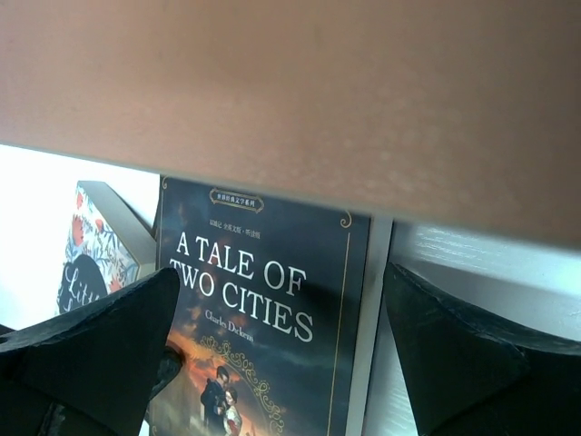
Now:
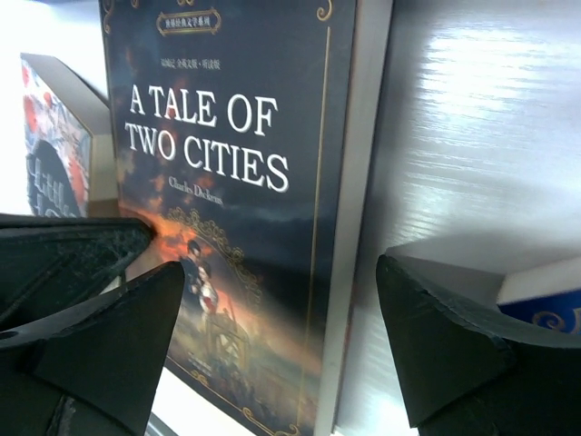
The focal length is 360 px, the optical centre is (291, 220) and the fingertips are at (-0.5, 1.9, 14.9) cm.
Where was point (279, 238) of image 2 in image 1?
[302, 379]
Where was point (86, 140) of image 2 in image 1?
[133, 268]
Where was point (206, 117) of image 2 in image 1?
[245, 271]
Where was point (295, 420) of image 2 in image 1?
out of view
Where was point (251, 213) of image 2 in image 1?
[279, 354]
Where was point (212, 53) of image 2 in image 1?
[255, 226]
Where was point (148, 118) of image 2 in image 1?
[192, 260]
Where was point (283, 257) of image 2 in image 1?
[305, 396]
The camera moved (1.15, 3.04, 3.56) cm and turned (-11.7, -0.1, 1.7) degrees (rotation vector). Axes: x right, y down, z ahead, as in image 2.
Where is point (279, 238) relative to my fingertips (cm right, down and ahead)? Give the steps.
Same point in image 1: (302, 379)
Lens distortion: small
Without the rotation = (302, 379) rotated by (11.7, 0.1, -1.7) degrees = (305, 297)
Disparity in y = 297 − 238 = 59 px
Pixels from centre = 297 − 220 = 77 px
Depth = (focal length × move down − pixels from centre × move ahead) ÷ disparity = (360 × 3.04 − 77 × 3.56) ÷ 59 = (1094.4 − 274.12) ÷ 59 = 820.28 ÷ 59 = 13.9 cm
Right of the camera = (x − centre x) × depth ÷ focal length = (279 − 291) × 13.9 ÷ 360 = -0.5 cm
Down from the camera = (y − centre y) × depth ÷ focal length = (238 − 220) × 13.9 ÷ 360 = 0.7 cm
Offset = (right, down, depth) − fingertips = (-0.5, 0.7, 13.9) − (-0.5, 1.9, 14.9) = (0.0, -1.2, -1.0) cm
Is that point where the fingertips would close? maybe
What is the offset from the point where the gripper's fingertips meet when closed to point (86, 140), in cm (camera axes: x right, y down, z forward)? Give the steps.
Same point in image 1: (133, 268)
Lens distortion: small
Without the rotation = (133, 268) rotated by (11.7, 0.1, -1.7) degrees = (135, 199)
Disparity in y = 199 − 140 = 59 px
Pixels from centre = 199 − 220 = -21 px
Depth = (focal length × move down − pixels from centre × move ahead) ÷ disparity = (360 × 3.04 − (-21) × 3.56) ÷ 59 = (1094.4 − (-74.76)) ÷ 59 = 1169.16 ÷ 59 = 19.8 cm
Right of the camera ≈ -11.5 cm
Down from the camera ≈ -4.4 cm
Offset = (right, down, depth) − fingertips = (-11.5, -4.4, 19.8) − (-0.5, 1.9, 14.9) = (-11.0, -6.3, 4.9) cm
Is that point where the fingertips would close? no
